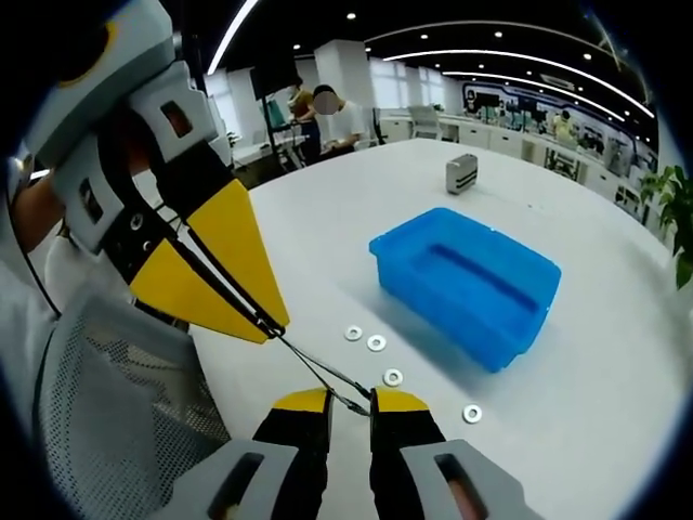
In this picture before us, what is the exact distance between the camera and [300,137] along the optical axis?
78.10 inches

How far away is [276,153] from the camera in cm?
160.6

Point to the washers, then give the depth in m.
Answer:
(376, 342), 0.197 m

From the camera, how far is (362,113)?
5.551 ft

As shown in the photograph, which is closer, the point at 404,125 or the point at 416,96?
the point at 404,125

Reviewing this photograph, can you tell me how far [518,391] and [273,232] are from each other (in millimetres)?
410

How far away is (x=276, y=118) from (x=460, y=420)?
185.8 cm

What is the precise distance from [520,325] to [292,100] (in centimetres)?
256.3

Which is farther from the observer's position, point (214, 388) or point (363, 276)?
point (363, 276)

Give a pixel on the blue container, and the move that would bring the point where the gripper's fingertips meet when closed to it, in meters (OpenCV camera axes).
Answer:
(433, 314), offset (0.069, -0.028, 0.061)

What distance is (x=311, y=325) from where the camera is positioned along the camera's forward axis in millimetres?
221

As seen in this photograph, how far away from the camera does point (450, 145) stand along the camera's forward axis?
2.644ft

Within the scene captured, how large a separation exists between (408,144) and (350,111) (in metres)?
1.212

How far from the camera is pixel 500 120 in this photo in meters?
3.314

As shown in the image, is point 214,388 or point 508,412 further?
point 214,388

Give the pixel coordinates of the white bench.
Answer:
[563,412]

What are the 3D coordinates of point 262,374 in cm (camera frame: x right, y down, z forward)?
(-7.9, 8.9, 18.4)

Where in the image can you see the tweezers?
(360, 387)

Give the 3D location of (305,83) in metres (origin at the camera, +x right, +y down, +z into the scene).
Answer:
(-0.851, -3.755, 3.248)

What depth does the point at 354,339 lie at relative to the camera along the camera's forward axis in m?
0.202

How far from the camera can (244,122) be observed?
3177mm
